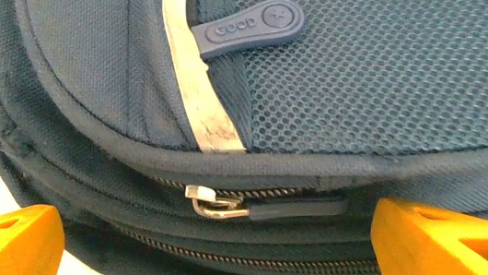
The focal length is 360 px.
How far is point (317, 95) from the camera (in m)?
0.08
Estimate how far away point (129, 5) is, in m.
0.10
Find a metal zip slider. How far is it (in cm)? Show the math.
Location: (211, 206)
Opposite edges: (193, 201), (344, 211)
Apparent size = √((344 − 193)² + (211 − 201)²) = 151 px
True size ≈ 3.7 cm
Depth = focal length × true size / apparent size = 360 × 3.7 / 151 = 8.8 cm
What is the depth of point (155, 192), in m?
0.09
